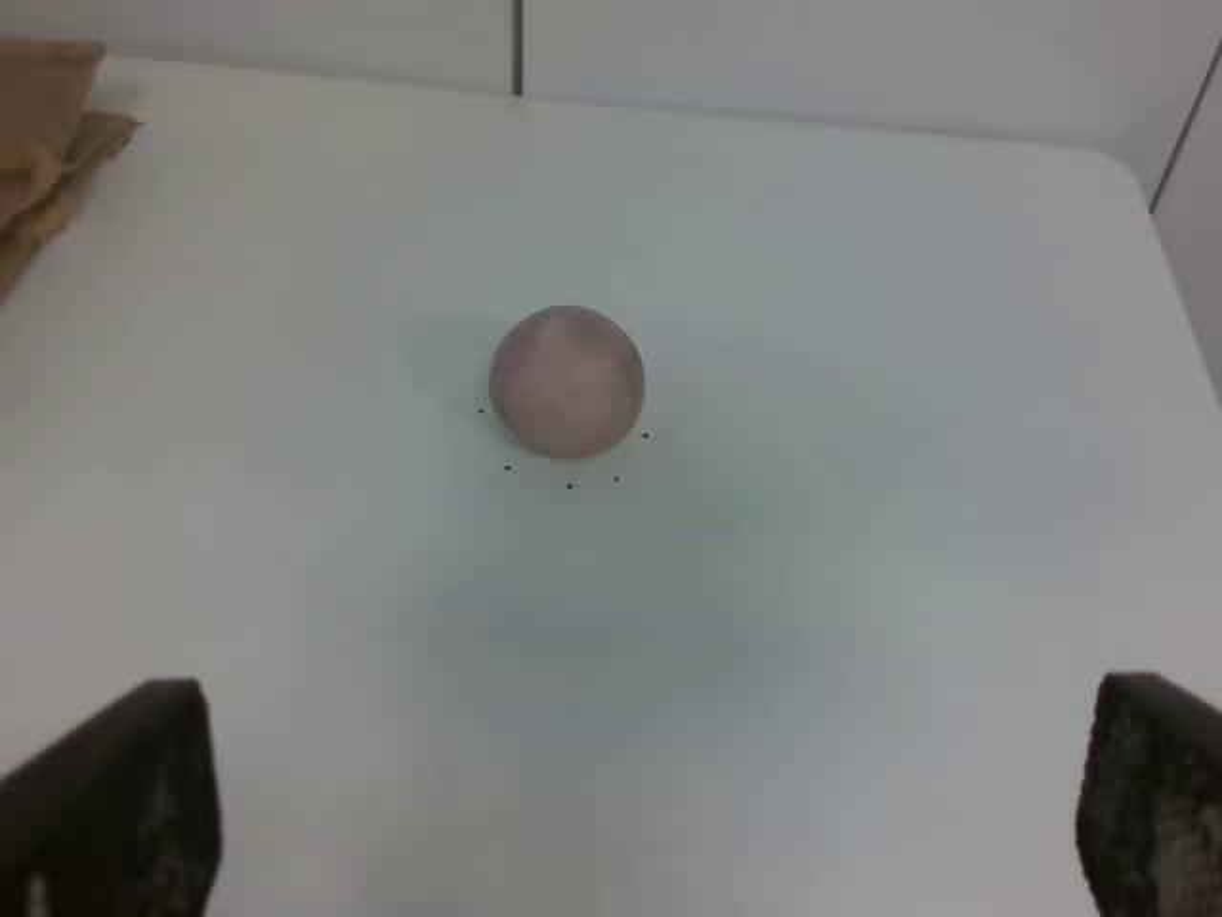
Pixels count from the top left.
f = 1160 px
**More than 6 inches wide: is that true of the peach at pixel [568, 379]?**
No

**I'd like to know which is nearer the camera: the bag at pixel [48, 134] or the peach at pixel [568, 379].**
The nearer one is the peach.

